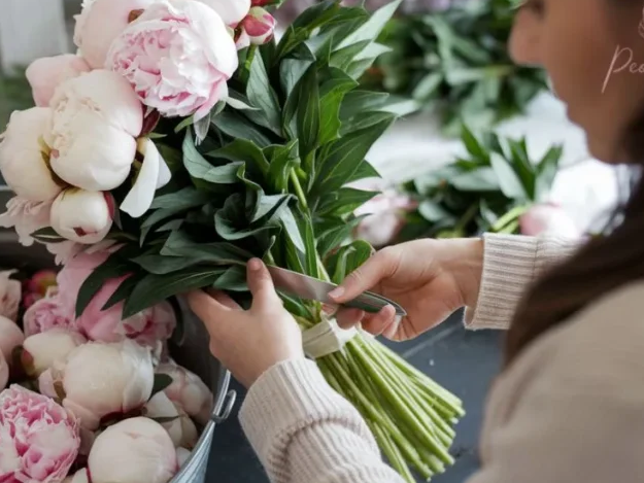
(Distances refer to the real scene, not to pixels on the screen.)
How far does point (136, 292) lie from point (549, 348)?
0.33m

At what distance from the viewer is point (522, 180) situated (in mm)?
1102

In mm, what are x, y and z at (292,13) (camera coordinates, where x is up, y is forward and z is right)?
(344, 1415, -45)

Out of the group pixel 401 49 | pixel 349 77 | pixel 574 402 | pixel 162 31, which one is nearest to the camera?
pixel 574 402

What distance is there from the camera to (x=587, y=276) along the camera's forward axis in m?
0.45

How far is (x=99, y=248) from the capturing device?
655mm

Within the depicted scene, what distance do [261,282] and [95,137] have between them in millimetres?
164

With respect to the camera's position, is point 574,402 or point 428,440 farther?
point 428,440

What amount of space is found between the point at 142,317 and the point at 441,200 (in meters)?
0.51

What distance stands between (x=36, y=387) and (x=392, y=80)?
78cm

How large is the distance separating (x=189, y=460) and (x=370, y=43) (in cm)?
34

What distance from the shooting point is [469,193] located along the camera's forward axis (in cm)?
110

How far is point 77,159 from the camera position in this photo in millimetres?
571

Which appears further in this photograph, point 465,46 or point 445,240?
point 465,46

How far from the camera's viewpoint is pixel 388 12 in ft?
2.43

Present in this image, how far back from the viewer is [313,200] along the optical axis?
2.38 ft

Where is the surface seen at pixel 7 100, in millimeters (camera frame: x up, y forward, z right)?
(165, 1073, -366)

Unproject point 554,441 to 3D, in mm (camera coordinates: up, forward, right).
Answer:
(-86, 410, 100)

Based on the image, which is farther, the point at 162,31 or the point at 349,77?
the point at 349,77

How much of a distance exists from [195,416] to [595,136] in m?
0.38

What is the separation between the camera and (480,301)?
751 millimetres

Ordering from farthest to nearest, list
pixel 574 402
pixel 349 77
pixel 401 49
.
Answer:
pixel 401 49, pixel 349 77, pixel 574 402

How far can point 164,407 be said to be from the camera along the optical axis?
695 mm
